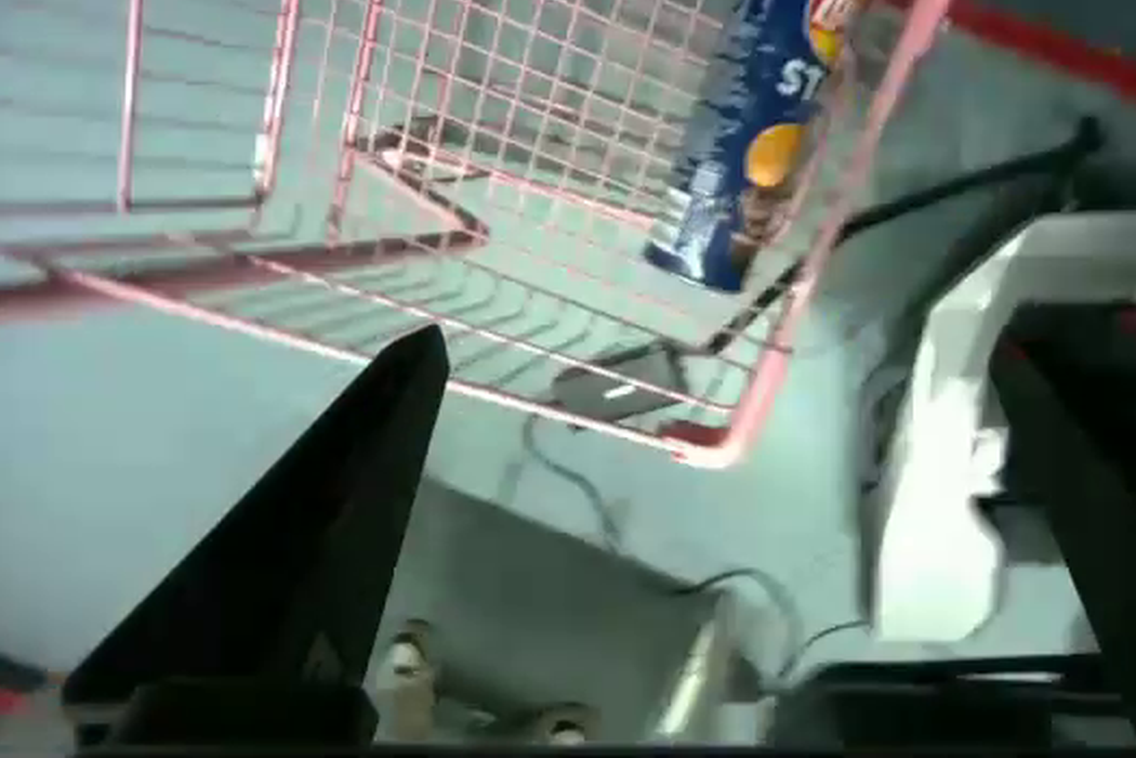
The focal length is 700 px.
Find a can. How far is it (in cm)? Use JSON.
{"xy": [784, 40], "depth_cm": 37.3}
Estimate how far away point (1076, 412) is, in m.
0.098
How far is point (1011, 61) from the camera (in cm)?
84.6
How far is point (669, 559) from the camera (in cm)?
130.6
